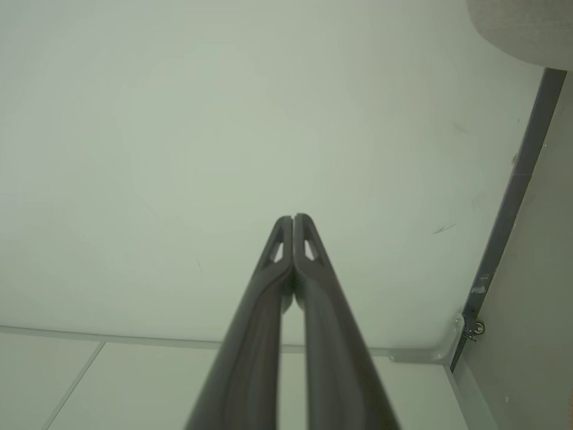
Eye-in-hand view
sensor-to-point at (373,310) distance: 924 mm.
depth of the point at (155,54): 636 mm.
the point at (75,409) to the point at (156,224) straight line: 613 mm.
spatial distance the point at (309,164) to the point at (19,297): 1095 mm.
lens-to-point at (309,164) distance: 735 mm.
